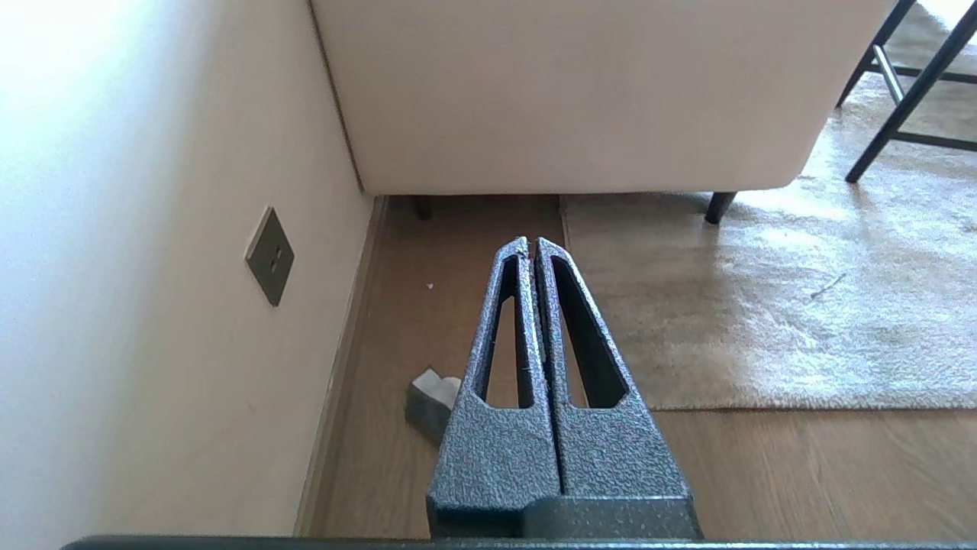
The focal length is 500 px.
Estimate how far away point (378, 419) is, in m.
0.82
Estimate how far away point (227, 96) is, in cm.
48.5
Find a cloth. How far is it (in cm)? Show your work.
Pixel: (431, 404)
Edge pixels: (418, 430), (439, 375)
Apparent span = sqrt((439 - 418)**2 + (430 - 375)**2) = 59 px
Physical span ~ 9.8 cm
Depth = focal length * physical span / apparent span = 500 * 9.8 / 59 = 83.1 cm
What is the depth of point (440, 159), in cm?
90.6
